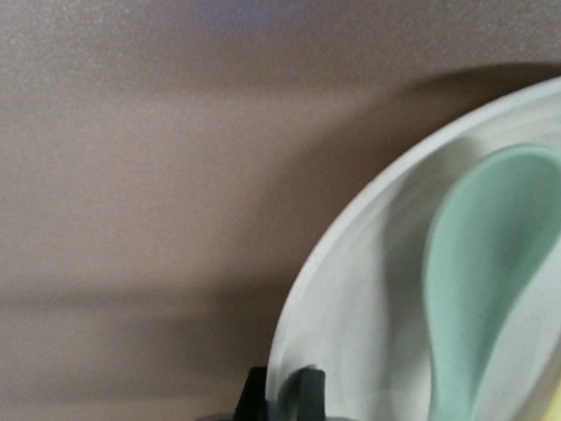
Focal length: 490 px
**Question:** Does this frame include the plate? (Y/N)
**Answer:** Y

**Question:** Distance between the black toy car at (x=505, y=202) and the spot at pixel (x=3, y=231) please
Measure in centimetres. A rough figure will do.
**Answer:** I can't tell, because I don't see any black toy car.

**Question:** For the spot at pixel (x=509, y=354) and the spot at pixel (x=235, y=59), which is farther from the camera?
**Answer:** the spot at pixel (x=509, y=354)

